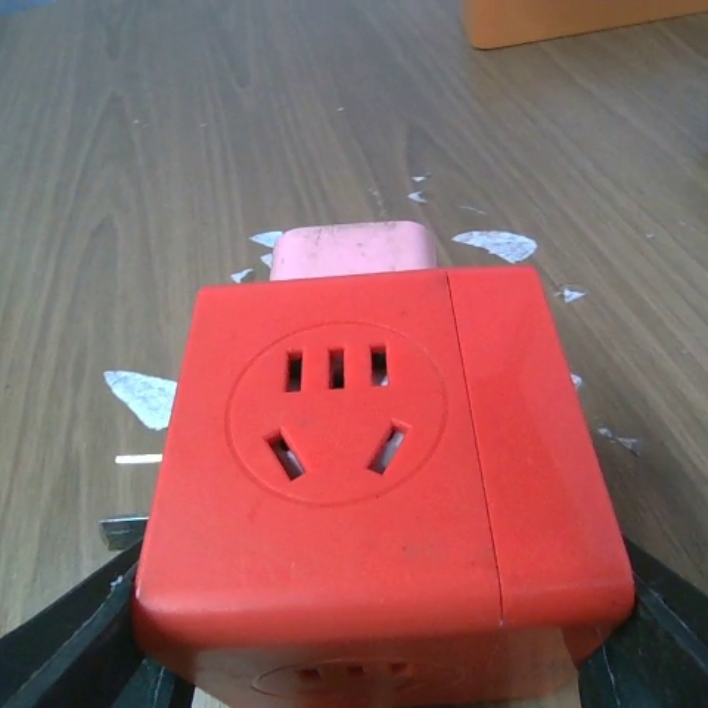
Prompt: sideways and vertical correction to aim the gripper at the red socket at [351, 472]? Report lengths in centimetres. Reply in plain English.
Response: Needs 0.5 cm to the left and 2.5 cm up to point at the red socket at [351, 472].

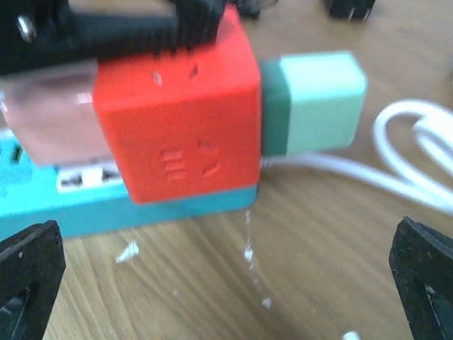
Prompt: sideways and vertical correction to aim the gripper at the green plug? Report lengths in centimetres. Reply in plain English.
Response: Needs 3.7 cm to the right and 1.3 cm up to point at the green plug.

